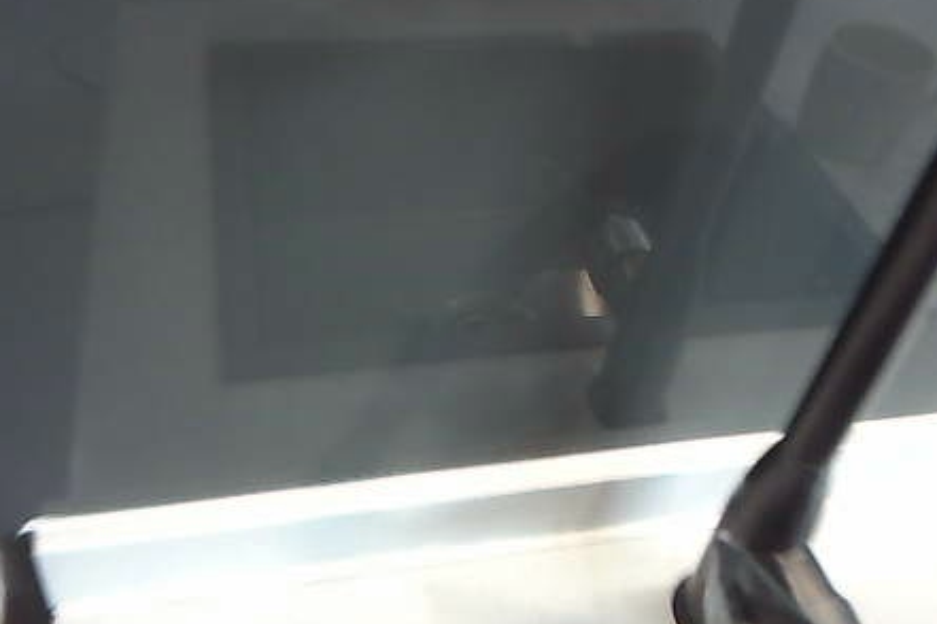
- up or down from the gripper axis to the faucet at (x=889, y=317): down
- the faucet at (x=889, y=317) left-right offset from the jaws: 16 centimetres to the right
